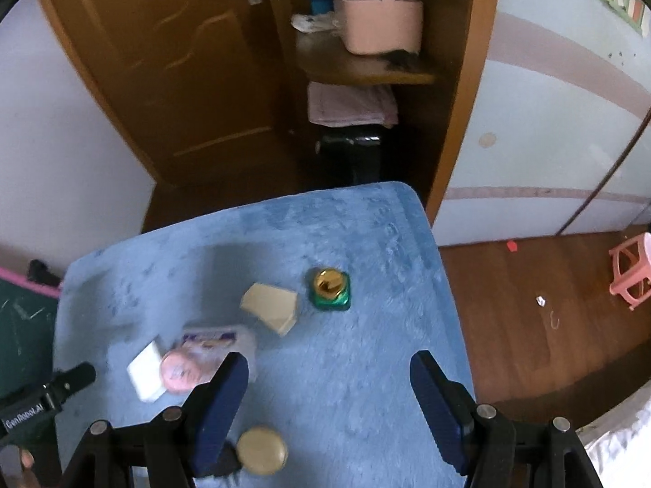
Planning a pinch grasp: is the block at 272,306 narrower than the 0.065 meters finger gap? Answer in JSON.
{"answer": true}
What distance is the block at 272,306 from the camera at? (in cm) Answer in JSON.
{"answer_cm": 29}
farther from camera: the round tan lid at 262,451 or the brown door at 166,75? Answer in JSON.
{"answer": "brown door"}
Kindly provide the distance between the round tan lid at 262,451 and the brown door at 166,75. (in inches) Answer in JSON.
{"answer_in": 49}
